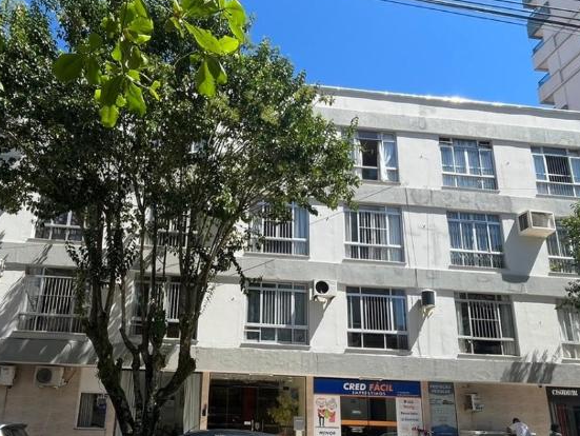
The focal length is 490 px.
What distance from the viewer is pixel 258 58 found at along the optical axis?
11.9 meters

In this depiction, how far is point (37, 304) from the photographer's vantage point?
13832mm

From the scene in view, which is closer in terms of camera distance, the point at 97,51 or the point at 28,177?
the point at 97,51

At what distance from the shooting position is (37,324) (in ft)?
44.8

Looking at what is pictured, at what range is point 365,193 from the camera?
55.7 ft

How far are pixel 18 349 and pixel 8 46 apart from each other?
7944mm

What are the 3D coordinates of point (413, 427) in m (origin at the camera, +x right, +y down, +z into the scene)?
(3.75, 6.48, 14.96)

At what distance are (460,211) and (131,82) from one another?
1597 centimetres

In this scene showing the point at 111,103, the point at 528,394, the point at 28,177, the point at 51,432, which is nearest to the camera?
the point at 111,103

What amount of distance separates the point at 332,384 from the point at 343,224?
5168 mm

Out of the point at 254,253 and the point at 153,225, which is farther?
the point at 254,253

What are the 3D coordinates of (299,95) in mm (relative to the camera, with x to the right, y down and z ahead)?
(138, -2747, 12007)

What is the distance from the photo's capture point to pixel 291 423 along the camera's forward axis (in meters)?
14.5

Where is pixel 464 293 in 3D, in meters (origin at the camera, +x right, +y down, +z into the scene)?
(5.53, 2.51, 16.39)

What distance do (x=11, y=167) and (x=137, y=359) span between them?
5.41m

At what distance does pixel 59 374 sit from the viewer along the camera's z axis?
13.5m

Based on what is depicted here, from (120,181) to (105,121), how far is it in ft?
27.9

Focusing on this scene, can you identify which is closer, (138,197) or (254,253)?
(138,197)

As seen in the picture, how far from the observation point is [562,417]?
16003 mm

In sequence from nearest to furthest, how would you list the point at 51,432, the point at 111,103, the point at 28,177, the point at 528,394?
the point at 111,103, the point at 28,177, the point at 51,432, the point at 528,394

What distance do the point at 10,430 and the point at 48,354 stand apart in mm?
5603

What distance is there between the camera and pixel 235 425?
14371 millimetres

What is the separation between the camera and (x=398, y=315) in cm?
1574
